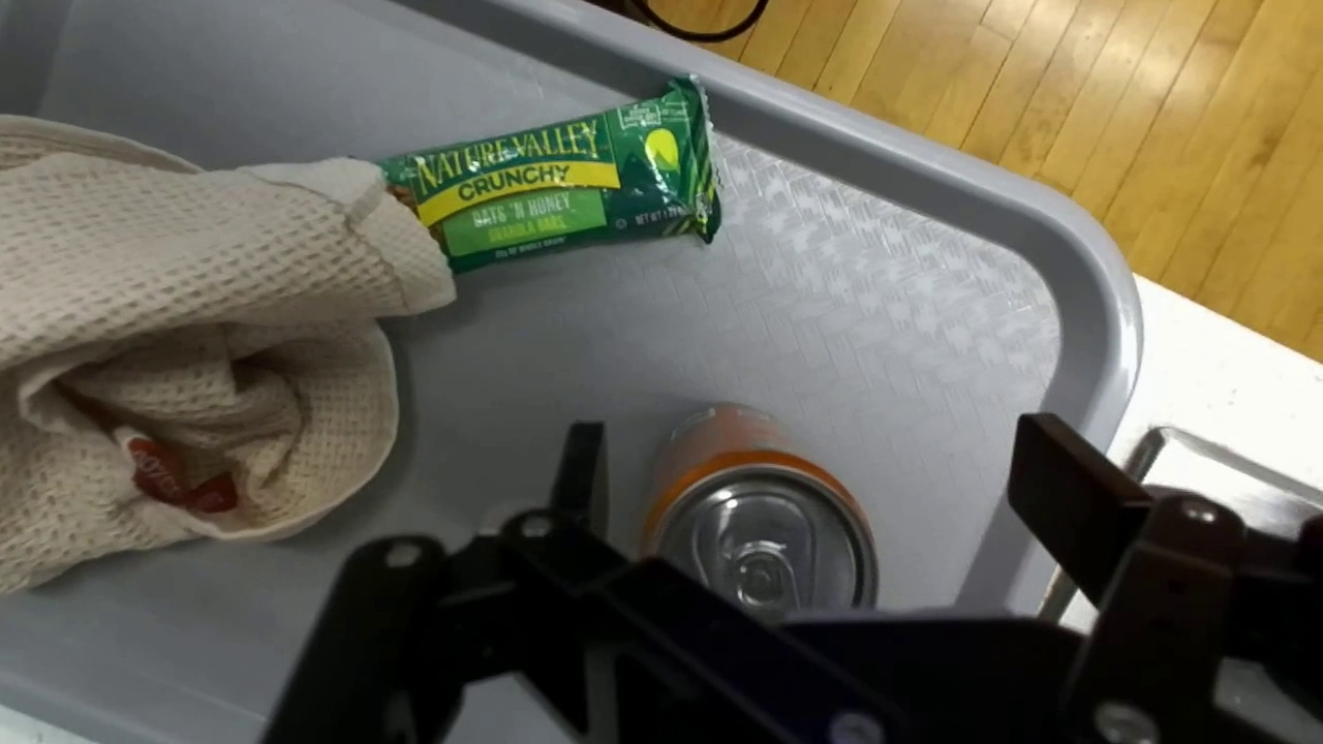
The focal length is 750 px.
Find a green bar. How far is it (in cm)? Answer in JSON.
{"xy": [558, 180], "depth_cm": 24.5}
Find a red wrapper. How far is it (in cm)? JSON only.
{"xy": [158, 472], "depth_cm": 21.4}
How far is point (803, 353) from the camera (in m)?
0.271
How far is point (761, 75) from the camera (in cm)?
25.4
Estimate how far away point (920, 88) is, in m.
1.091
